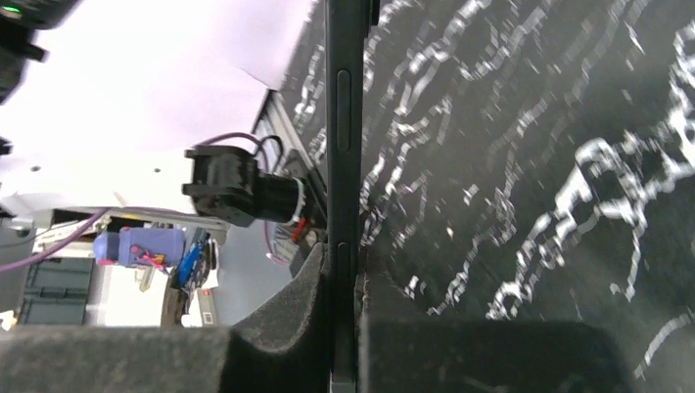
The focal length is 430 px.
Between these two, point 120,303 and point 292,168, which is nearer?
point 292,168

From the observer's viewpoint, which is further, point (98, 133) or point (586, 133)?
point (98, 133)

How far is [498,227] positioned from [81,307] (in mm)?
2781

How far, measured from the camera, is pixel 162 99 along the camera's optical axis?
726mm

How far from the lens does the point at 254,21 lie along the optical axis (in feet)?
2.316

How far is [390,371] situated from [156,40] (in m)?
0.754

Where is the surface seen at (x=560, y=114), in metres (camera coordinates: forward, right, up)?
(0.267, 0.138, 0.053)

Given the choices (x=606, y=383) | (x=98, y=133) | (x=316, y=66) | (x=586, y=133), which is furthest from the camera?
(x=98, y=133)

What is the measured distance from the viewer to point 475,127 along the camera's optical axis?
331 mm

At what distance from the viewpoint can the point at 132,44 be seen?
0.667 meters

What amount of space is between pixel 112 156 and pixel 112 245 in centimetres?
60.9

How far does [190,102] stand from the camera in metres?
0.745

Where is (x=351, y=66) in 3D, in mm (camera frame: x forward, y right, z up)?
(89, 1, 27)

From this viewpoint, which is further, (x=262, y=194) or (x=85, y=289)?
(x=85, y=289)

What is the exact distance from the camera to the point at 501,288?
0.282 meters

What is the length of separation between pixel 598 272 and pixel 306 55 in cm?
55.7

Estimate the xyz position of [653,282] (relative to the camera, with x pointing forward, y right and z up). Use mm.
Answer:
(204, 155, -43)

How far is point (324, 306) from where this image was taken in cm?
8.9

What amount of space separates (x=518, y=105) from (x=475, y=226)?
0.093 meters

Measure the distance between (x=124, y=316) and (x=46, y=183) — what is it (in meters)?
2.219

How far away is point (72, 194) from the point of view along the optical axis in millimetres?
473

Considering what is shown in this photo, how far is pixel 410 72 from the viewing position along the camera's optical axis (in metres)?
0.422

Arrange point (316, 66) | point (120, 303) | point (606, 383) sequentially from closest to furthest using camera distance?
1. point (606, 383)
2. point (316, 66)
3. point (120, 303)
